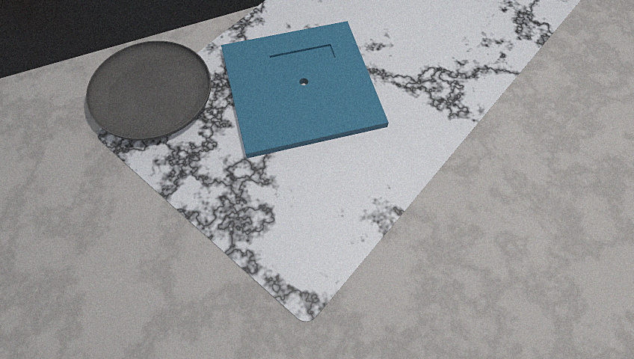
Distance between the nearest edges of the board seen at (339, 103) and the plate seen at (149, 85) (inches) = 0.8
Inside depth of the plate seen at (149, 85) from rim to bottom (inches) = 0.6
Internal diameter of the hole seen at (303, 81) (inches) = 0.4
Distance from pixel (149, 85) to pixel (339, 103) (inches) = 9.0
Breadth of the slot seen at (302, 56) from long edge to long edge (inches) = 0.9
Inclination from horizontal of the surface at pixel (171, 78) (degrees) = 0
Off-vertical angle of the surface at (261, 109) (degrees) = 90
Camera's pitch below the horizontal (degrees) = 63
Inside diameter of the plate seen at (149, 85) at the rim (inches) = 5.5
